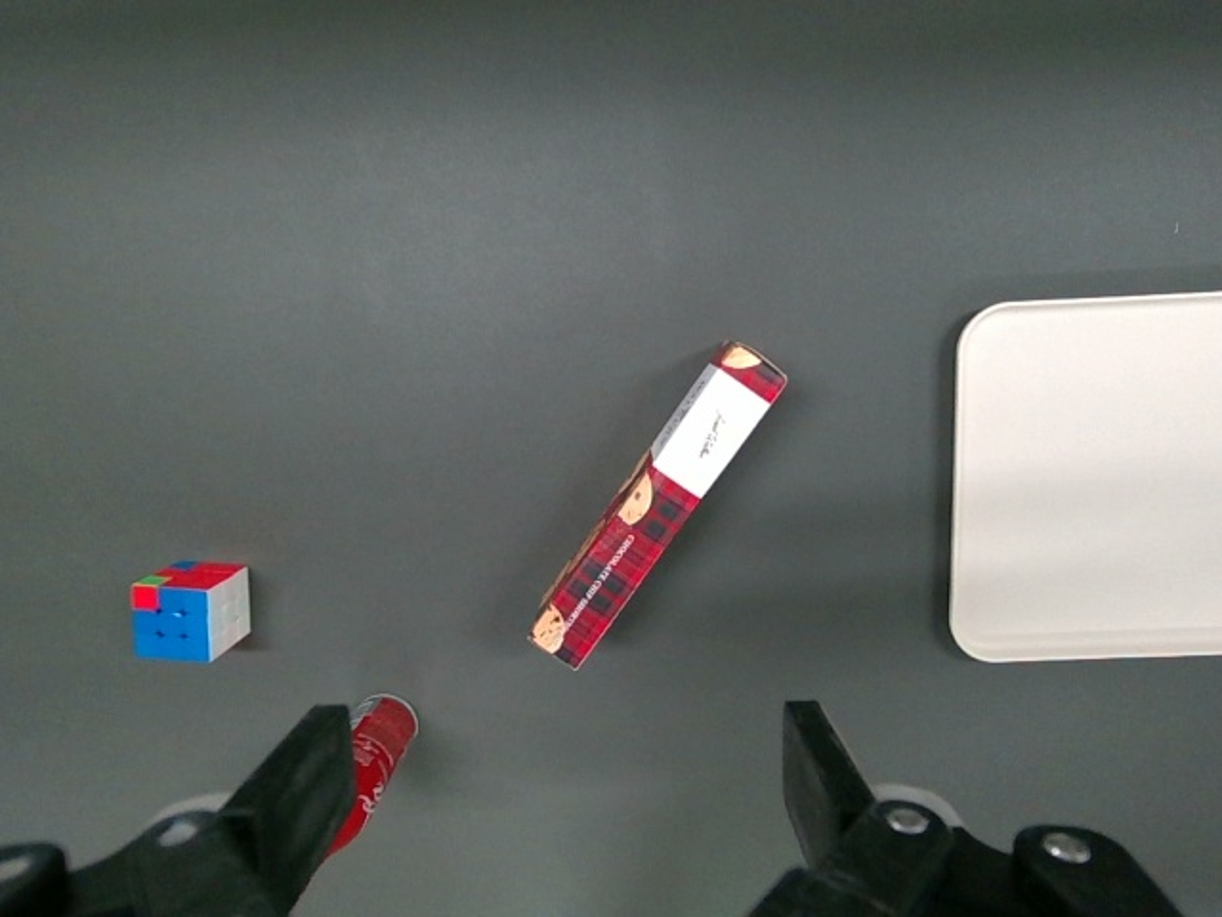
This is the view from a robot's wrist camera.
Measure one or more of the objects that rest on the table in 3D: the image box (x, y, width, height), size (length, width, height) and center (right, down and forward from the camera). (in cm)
- rubik's cube: [132, 562, 118, 101]; [6.6, 6.2, 5.1]; [-30.7, 11.0, 54.9] cm

